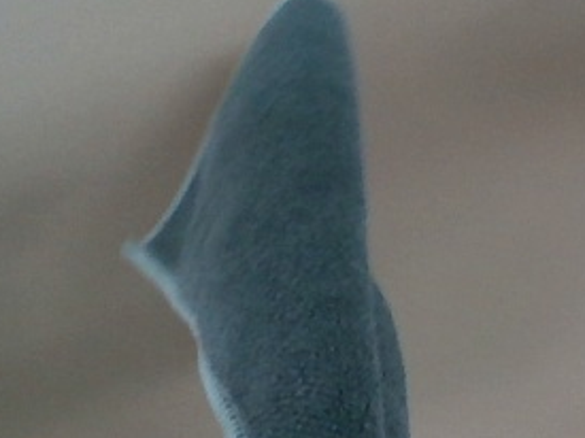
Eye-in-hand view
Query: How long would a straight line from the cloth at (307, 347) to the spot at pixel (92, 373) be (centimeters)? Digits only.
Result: 42.9
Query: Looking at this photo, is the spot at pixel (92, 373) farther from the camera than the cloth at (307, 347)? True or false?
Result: True.
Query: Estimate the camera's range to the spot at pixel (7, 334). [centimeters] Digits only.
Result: 53.3
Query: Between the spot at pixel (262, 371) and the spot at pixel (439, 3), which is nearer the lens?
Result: spot at pixel (262, 371)
